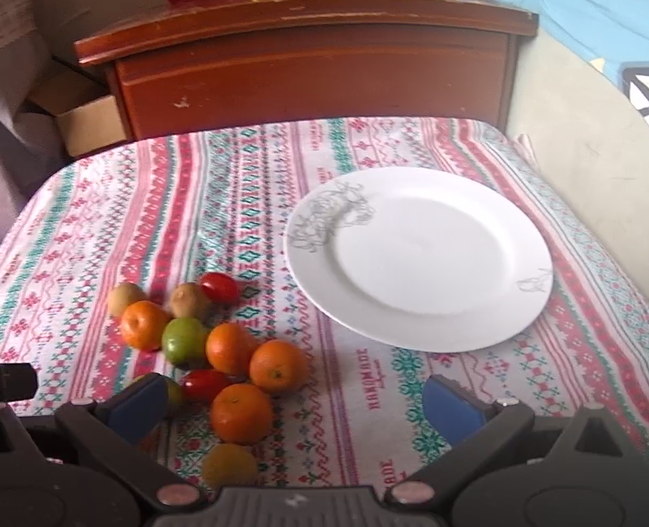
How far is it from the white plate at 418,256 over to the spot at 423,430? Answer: approximately 13.7 centimeters
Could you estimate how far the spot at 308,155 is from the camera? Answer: approximately 40.3 centimeters
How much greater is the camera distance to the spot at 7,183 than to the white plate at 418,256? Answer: approximately 12.5 centimeters
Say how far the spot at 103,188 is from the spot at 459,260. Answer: approximately 36.4 centimeters
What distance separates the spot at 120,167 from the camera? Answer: approximately 39.0 centimeters
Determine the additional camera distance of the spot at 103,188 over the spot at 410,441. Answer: approximately 19.4 centimeters
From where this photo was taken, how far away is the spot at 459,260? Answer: approximately 28.9 centimeters
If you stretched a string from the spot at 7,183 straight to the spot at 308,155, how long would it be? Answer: approximately 42.2 centimeters
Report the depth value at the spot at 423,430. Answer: approximately 19.4 centimeters
